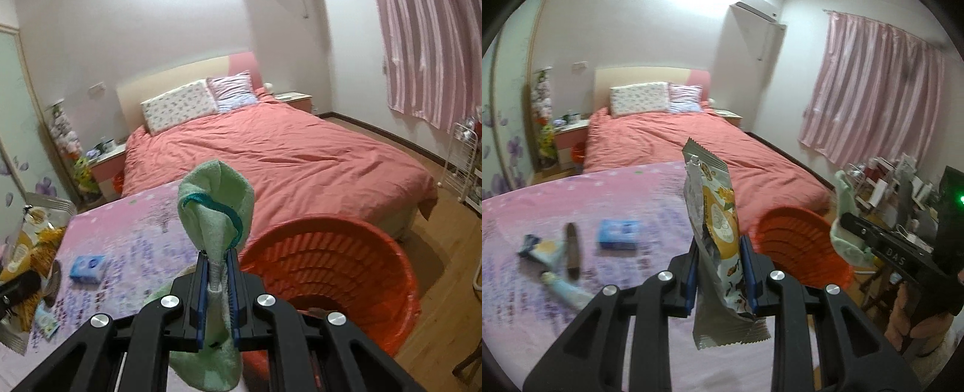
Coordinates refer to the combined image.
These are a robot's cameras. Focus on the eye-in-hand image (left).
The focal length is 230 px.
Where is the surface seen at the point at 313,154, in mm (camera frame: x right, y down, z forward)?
(372, -207, 1110)

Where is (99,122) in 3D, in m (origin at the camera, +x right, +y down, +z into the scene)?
(-1.444, -0.781, 1.961)

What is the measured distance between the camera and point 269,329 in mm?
69

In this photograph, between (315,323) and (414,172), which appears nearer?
(315,323)

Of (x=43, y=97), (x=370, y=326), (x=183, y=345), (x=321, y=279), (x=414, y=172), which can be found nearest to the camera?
(x=183, y=345)

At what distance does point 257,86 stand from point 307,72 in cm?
83.4

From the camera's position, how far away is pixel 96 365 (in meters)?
0.041

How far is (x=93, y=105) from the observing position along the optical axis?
1.861 m

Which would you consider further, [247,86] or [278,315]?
[247,86]

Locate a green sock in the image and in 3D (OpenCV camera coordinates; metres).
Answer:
(218, 219), at (-0.012, 0.012, 0.122)

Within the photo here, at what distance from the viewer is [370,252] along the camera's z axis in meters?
0.332

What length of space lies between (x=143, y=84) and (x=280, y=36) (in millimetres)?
1686

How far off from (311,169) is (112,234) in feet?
2.777

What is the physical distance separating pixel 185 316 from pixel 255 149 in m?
1.272

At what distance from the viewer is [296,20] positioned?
2.186 meters

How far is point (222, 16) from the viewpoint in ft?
6.282

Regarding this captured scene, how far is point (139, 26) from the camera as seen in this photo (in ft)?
5.447

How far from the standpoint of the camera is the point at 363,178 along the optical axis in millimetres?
864
